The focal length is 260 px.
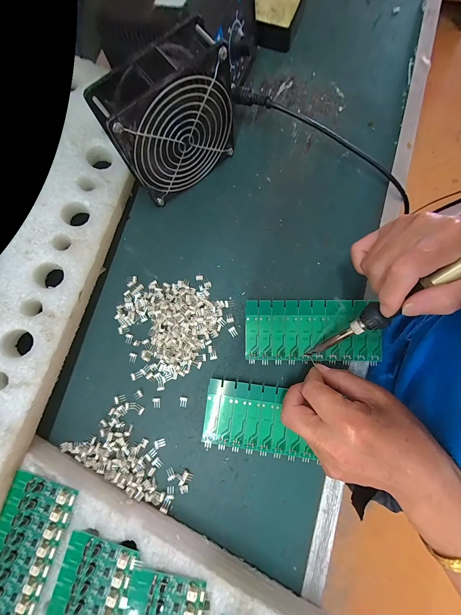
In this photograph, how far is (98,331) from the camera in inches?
11.50

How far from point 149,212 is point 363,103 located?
11.93 inches

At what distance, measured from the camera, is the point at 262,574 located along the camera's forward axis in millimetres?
241

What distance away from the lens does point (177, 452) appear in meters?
0.268

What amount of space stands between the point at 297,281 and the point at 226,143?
0.179m

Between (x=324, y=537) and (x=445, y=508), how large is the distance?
0.121 metres

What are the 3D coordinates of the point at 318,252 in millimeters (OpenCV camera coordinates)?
(102, -64, 297)

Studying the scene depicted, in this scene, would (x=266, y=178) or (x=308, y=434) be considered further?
(x=266, y=178)

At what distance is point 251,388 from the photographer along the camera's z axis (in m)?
0.265

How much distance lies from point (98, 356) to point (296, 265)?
0.247 meters

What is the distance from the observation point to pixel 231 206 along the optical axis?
0.310 m

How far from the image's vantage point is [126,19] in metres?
0.256

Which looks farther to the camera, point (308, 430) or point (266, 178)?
point (266, 178)

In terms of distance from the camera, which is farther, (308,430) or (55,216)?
(55,216)

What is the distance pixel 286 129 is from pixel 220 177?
0.342 feet

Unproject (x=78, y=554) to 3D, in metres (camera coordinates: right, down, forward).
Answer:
(-0.134, 0.216, 0.225)

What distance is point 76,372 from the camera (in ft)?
0.942

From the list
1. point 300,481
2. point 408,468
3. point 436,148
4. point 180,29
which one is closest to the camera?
point 408,468

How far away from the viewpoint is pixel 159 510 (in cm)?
25.6

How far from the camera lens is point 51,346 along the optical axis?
243mm

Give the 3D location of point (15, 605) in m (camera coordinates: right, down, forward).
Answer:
(-0.182, 0.252, 0.217)

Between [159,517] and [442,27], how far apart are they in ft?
7.414

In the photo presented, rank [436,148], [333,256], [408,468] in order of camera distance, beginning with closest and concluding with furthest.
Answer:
[408,468] < [333,256] < [436,148]
